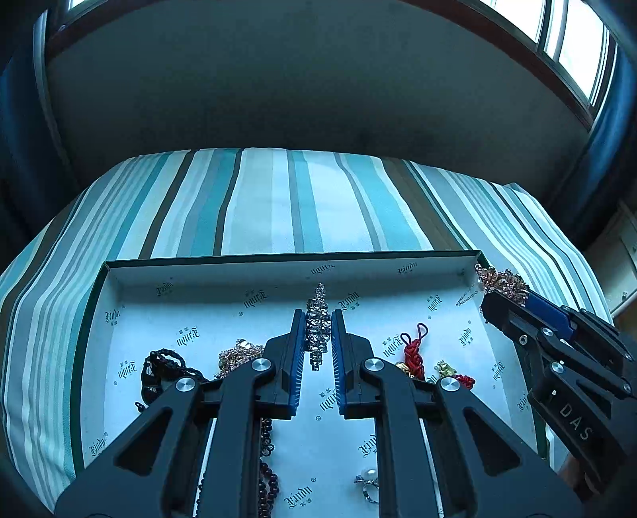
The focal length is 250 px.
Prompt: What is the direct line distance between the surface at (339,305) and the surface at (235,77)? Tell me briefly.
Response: Close to 52.9 centimeters.

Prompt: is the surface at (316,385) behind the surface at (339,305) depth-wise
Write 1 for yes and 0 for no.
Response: 0

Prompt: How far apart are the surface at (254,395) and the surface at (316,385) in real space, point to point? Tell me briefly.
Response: Just about 9.5 centimeters.

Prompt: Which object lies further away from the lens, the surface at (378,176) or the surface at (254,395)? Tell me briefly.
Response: the surface at (378,176)

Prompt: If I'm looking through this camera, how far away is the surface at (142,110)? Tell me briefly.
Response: 40.6 centimeters from the camera.

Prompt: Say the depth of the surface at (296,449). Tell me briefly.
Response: Looks like 11.7 centimeters.

